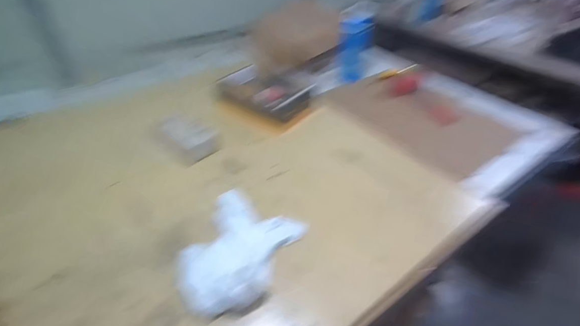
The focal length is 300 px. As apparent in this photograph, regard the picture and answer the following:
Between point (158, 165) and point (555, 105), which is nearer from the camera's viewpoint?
point (158, 165)

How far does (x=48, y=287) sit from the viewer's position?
24.35 inches

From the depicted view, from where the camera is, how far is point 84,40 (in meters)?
1.405

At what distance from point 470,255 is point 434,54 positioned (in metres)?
1.446

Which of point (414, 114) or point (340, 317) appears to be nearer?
point (340, 317)

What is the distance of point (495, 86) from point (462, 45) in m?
0.346

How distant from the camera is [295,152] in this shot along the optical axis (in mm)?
1001

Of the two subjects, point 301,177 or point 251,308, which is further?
point 301,177

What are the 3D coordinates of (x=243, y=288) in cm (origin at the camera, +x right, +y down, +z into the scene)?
(-9.0, 24.3, 58.1)

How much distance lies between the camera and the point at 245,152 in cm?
97.4

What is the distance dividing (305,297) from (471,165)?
801mm

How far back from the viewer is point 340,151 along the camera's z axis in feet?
3.393

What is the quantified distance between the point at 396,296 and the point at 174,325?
42.8cm

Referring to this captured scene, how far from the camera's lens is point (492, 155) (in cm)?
105.6

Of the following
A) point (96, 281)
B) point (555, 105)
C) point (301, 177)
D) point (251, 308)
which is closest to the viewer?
point (251, 308)

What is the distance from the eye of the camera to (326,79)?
4.492 ft

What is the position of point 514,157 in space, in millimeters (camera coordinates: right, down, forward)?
(753, -19, 1016)

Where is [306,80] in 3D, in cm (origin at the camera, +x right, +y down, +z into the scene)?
(7.4, -36.4, 134.5)

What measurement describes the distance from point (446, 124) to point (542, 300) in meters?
1.530

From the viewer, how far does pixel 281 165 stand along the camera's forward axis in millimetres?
943

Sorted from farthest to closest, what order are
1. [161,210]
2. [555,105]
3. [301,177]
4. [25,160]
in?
1. [555,105]
2. [25,160]
3. [301,177]
4. [161,210]

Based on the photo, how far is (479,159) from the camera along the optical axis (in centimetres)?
106.4

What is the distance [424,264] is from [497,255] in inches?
79.12
